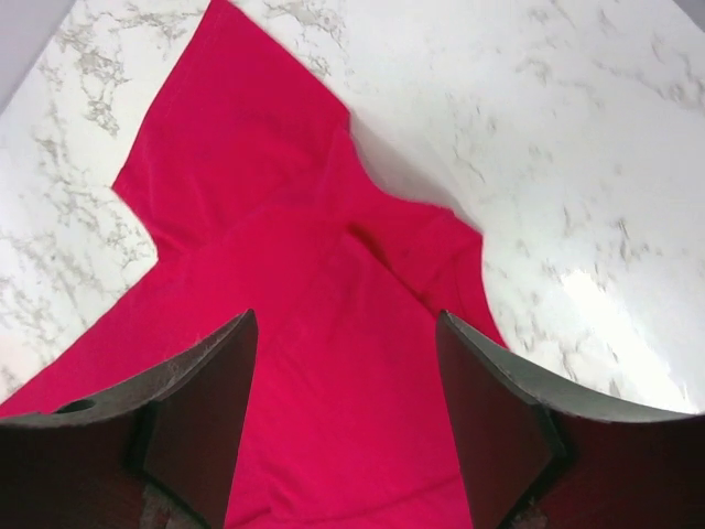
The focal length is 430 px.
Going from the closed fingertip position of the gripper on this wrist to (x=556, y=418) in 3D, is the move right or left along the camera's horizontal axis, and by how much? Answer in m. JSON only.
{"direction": "right", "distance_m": 0.033}

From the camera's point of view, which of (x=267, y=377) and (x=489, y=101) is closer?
(x=489, y=101)

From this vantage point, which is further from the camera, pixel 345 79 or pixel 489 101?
pixel 345 79

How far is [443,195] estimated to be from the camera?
0.284 m

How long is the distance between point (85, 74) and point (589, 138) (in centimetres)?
44.2

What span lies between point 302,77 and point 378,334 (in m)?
0.196

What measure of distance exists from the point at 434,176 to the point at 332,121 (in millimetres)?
85

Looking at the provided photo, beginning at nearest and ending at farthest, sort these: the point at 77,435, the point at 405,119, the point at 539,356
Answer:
the point at 77,435, the point at 539,356, the point at 405,119

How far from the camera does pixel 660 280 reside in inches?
9.39

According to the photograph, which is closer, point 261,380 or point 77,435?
point 77,435

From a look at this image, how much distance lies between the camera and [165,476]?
0.253ft

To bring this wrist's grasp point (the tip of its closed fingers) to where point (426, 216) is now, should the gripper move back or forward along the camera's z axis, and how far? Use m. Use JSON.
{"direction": "forward", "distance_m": 0.131}

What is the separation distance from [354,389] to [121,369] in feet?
0.795

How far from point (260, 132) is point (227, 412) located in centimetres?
26.2

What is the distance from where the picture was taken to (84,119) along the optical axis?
41.6cm

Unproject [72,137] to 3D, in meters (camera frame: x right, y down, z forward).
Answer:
(-0.277, -0.128, 0.424)

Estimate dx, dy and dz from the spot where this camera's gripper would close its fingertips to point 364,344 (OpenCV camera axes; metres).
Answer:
(0.011, 0.035, 0.155)

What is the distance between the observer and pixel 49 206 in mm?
443

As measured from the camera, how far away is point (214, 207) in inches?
13.85

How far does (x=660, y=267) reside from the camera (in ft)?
0.781

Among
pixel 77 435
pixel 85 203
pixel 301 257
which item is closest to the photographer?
pixel 77 435

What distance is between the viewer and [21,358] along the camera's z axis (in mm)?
475

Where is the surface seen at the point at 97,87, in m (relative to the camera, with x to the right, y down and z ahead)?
(-0.242, -0.170, 0.407)

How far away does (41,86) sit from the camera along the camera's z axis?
43.8 cm

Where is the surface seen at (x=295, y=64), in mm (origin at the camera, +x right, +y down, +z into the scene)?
(-41, -151, 321)

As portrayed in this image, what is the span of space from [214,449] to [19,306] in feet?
1.633

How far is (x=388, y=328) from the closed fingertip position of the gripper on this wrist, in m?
0.153
